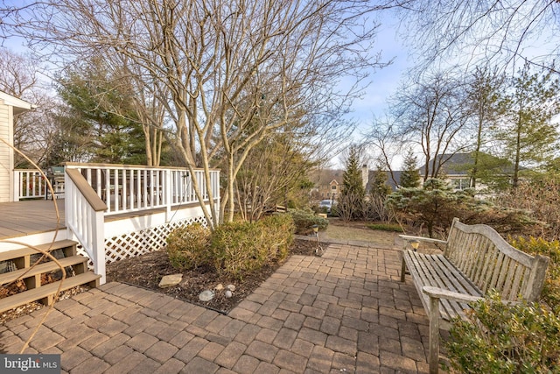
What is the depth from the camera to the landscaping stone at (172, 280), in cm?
313.9
